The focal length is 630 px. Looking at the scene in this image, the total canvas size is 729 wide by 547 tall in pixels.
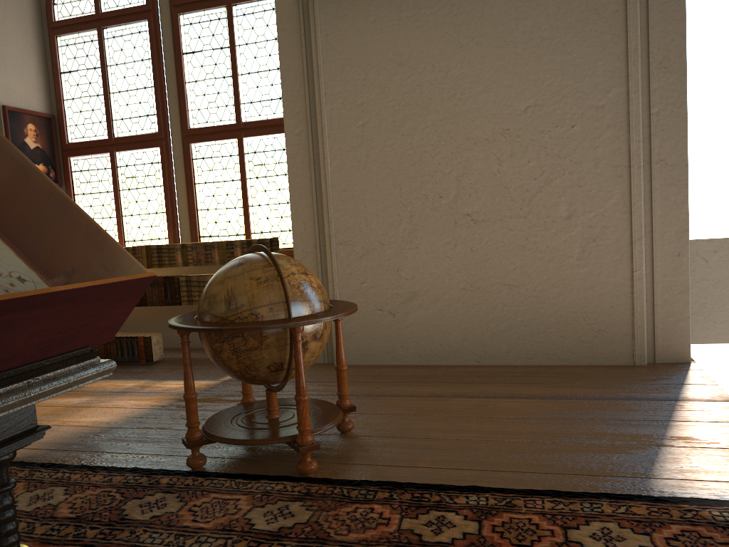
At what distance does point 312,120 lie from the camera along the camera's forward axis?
270 inches

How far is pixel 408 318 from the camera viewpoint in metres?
6.72

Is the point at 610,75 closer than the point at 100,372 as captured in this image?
No

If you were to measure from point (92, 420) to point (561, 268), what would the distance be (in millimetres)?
4573

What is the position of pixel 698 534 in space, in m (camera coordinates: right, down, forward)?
(1.52, 1.13, 2.88)

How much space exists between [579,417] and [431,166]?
297 cm

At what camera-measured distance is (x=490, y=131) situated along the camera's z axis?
6.28 metres

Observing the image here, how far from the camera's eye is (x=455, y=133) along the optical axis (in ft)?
20.9

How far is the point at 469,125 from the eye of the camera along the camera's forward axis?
20.8ft

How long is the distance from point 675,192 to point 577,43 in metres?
1.69

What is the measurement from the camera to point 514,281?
6378 mm

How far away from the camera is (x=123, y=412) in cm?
567

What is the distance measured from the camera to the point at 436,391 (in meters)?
5.66

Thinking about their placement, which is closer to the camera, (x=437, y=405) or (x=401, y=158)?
(x=437, y=405)

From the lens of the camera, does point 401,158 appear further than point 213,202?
No

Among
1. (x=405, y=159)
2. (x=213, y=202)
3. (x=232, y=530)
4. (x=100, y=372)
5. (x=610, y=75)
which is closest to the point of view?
(x=100, y=372)

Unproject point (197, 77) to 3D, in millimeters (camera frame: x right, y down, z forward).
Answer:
(-2160, -2700, 8165)

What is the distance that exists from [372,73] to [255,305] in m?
3.60

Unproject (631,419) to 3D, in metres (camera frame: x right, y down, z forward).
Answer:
(1.93, 0.97, 4.57)

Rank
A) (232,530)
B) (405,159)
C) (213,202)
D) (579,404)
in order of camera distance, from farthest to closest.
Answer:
(213,202) > (405,159) > (579,404) > (232,530)

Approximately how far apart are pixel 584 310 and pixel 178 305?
5306 mm

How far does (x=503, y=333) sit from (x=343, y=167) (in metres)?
2.42

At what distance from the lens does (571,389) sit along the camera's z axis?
5.43 metres
